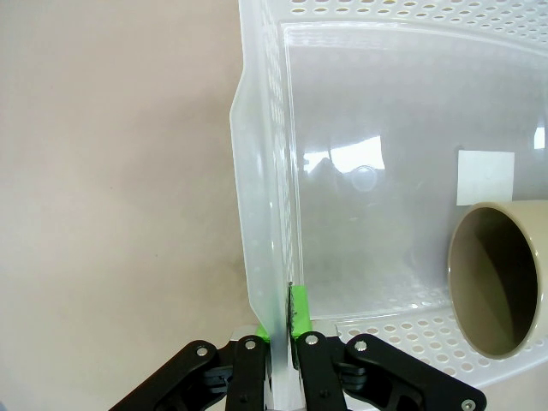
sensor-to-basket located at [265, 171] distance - 0.096 metres
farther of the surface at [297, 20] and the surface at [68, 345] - the surface at [68, 345]
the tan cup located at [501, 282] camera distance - 0.163 metres
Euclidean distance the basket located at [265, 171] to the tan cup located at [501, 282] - 0.178 metres
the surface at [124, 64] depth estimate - 0.161 metres
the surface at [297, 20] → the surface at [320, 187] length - 0.095 metres
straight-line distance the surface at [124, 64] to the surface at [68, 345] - 0.239 metres
